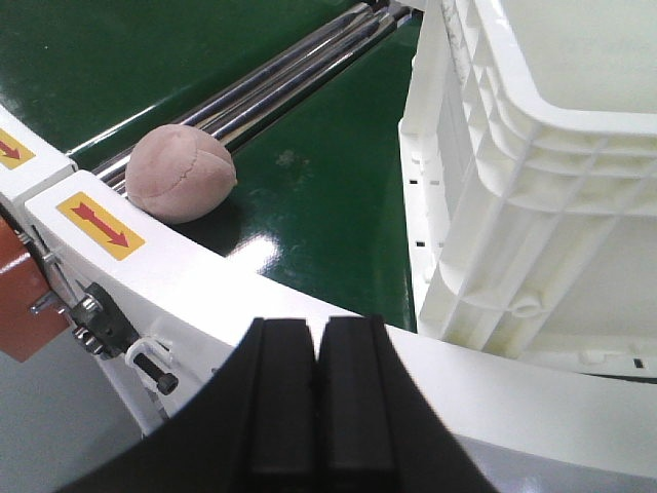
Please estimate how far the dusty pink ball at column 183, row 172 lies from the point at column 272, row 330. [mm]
315
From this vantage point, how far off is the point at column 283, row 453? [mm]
73
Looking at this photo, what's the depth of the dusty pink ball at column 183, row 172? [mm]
397
